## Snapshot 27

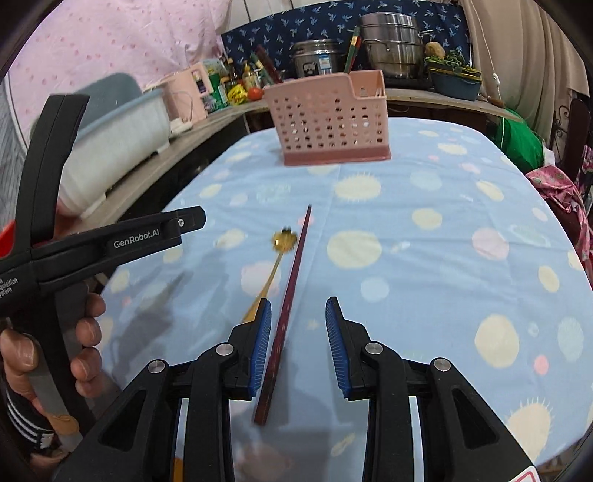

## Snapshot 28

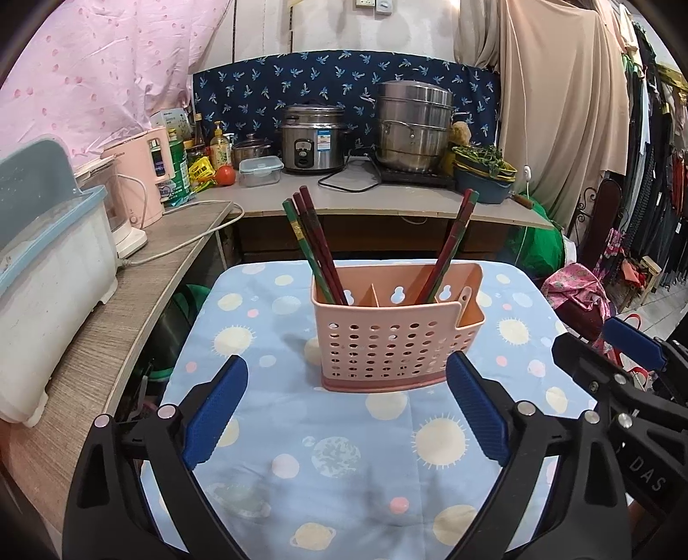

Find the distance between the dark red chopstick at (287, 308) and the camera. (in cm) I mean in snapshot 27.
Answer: It's 18.8 centimetres away.
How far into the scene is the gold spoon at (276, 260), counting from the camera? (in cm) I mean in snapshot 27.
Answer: 23.2 centimetres or so.
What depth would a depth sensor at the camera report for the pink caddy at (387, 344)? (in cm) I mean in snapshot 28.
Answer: It's 25.9 centimetres away.
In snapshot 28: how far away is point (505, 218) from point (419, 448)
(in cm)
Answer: It comes to 74.2 centimetres.
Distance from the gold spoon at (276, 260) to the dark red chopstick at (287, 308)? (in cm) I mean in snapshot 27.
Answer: I get 6.0 centimetres.
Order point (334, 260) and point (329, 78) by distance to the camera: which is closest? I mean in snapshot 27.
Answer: Point (334, 260), by the look of it.
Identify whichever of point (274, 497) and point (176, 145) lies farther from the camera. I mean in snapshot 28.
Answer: I'd go with point (176, 145).
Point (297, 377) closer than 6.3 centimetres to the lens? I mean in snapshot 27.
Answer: Nope.
